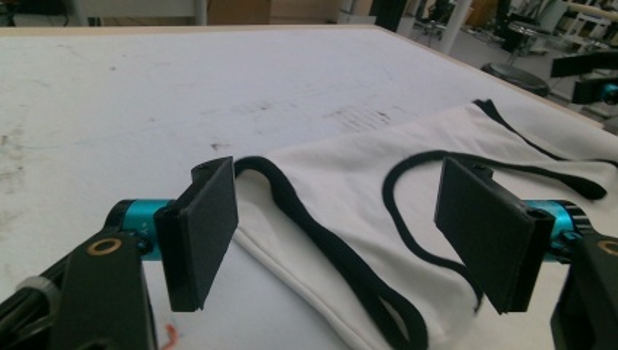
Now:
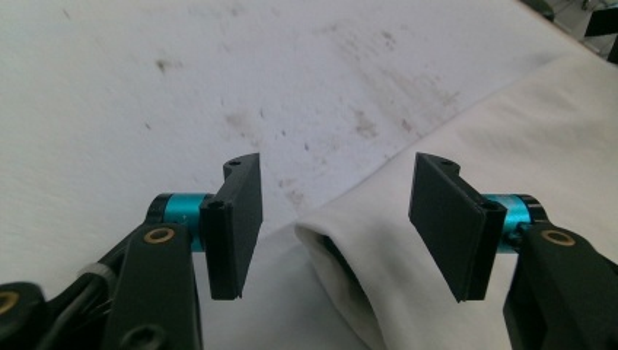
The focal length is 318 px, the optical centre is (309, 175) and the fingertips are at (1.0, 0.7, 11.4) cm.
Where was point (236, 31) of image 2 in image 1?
[265, 120]
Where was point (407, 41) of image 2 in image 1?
[399, 117]
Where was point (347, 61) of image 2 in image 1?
[350, 135]
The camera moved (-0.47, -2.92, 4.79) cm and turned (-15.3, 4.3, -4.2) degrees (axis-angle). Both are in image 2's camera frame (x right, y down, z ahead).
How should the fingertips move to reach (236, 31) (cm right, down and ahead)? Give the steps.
Same point in image 1: (265, 120)
Lens distortion: small, but the shift is too small to rely on once the turn is undone
Depth ~ 20.5 cm
Right of the camera = (x - centre x) * depth / focal length = (236 - 309) * 20.5 / 318 = -4.7 cm
Down from the camera = (y - centre y) * depth / focal length = (31 - 175) * 20.5 / 318 = -9.3 cm
Offset = (right, down, depth) - fingertips = (-4.7, -9.3, 20.5) - (1.0, 0.7, 11.4) = (-5.7, -10.0, 9.1) cm
Between the fingers? no
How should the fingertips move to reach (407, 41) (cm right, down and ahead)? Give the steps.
Same point in image 1: (399, 117)
Lens distortion: small
Without the rotation = (399, 117) rotated by (15.3, -4.3, 4.2) degrees = (388, 31)
Parallax in x = 388 - 407 = -19 px
Pixels from centre = 388 - 309 = 79 px
Depth = (focal length * move right - pixels from centre * move ahead) / parallax = (318 * (-0.47) - 79 * 4.79) / (-19) = (-149.46 - 378.41) / (-19) = -527.87 / (-19) = 27.8 cm
Right of the camera = (x - centre x) * depth / focal length = (407 - 309) * 27.8 / 318 = 8.6 cm
Down from the camera = (y - centre y) * depth / focal length = (41 - 175) * 27.8 / 318 = -11.7 cm
Offset = (right, down, depth) - fingertips = (8.6, -11.7, 27.8) - (1.0, 0.7, 11.4) = (7.6, -12.4, 16.4) cm
Between the fingers? no
